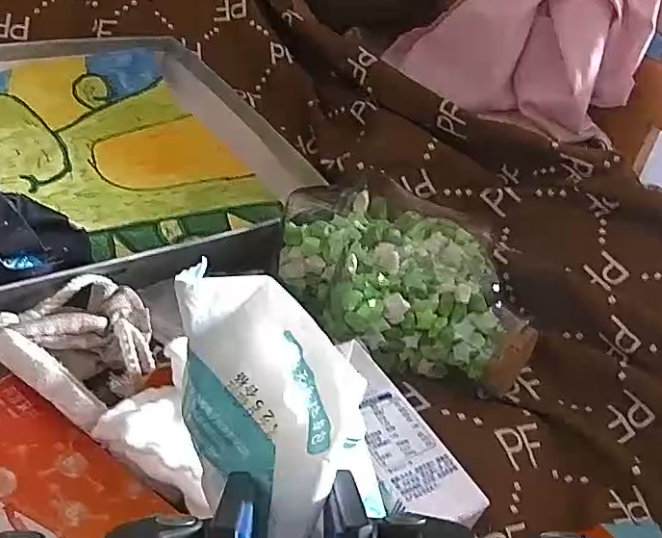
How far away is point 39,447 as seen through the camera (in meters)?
0.25

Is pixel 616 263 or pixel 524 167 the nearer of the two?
pixel 616 263

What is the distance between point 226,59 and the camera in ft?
2.15

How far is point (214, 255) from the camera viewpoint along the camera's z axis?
0.42m

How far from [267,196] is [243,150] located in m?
0.05

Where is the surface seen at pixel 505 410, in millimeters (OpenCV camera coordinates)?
(100, 79, 396)

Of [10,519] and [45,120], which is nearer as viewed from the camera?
[10,519]

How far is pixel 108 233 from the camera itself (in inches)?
17.23

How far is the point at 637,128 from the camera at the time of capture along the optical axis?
24.11 inches

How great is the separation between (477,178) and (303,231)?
0.603 ft

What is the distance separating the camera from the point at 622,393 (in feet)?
1.33

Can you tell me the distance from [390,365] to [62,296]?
7.28 inches

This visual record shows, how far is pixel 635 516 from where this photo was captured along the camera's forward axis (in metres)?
0.36

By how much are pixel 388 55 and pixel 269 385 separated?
60.3cm

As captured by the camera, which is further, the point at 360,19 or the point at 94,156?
the point at 360,19

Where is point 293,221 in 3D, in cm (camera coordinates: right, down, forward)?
(-2.2, -2.8, 43.2)

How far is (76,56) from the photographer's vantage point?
21.89 inches
